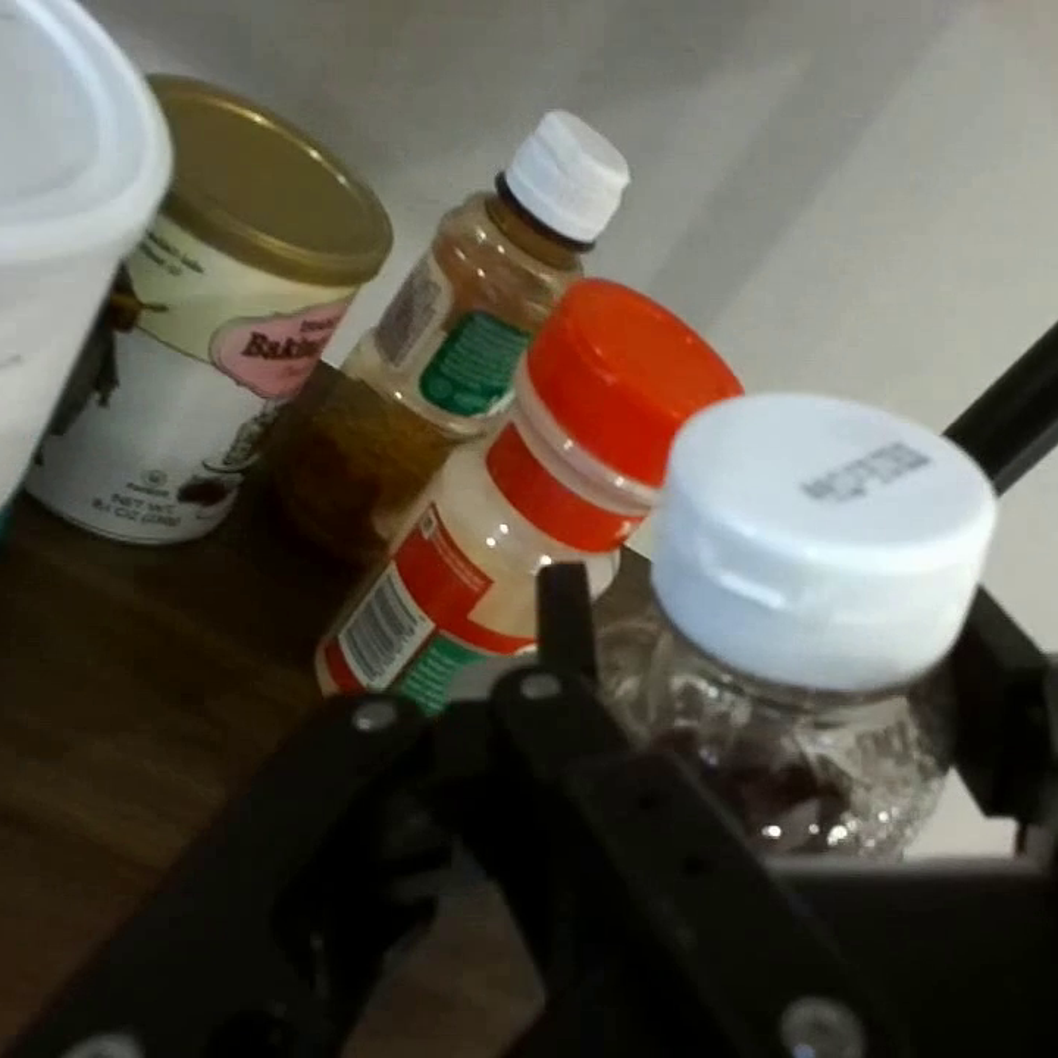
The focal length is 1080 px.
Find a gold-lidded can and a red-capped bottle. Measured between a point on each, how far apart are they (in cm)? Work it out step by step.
Gold-lidded can: pixel (206, 322), depth ~ 24.8 cm
Red-capped bottle: pixel (498, 544), depth ~ 25.1 cm
Difference across the image ~ 8.4 cm
Depth difference = 25.1 - 24.8 = 0.3 cm
Distance = sqrt(difference across the image**2 + depth difference**2) = sqrt(8.4**2 + 0.3**2) = 8.4 cm
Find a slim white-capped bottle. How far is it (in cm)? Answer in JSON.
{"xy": [469, 322], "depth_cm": 28.7}
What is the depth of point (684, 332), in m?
0.262
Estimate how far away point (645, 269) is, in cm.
49.4
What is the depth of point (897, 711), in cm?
13.8
